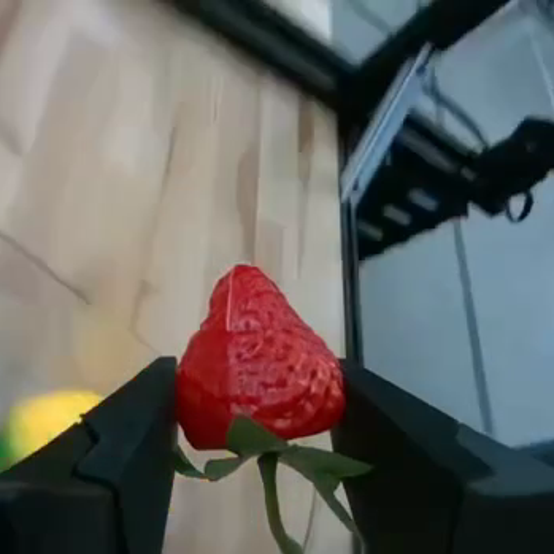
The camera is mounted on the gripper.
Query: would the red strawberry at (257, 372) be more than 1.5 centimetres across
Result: Yes
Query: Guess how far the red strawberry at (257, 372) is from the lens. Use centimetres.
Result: 8.9 centimetres
